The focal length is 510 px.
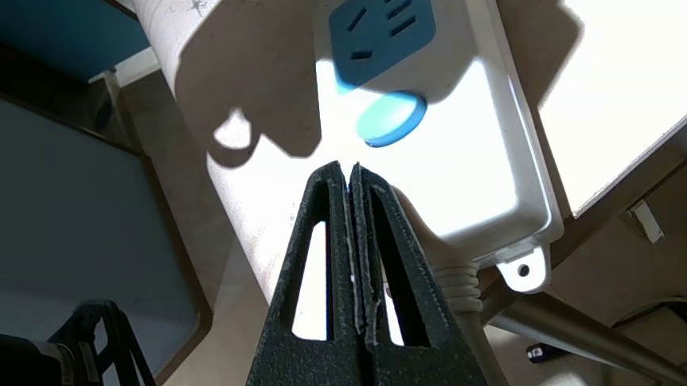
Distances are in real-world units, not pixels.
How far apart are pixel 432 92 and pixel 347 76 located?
3.1 centimetres

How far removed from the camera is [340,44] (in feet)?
0.527

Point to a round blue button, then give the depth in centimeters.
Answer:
(392, 118), 13.5 centimeters

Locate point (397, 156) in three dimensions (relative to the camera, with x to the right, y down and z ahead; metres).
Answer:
(0.013, -0.010, 0.134)

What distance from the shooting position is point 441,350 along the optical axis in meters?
0.082

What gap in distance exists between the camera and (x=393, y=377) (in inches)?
3.04

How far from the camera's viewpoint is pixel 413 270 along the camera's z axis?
9.7 centimetres

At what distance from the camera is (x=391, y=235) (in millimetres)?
105

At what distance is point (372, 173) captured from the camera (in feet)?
0.406

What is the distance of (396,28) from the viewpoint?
0.148 m

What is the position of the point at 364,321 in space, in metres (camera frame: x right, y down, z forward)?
(0.003, 0.022, 0.087)

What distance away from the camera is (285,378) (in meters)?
0.076
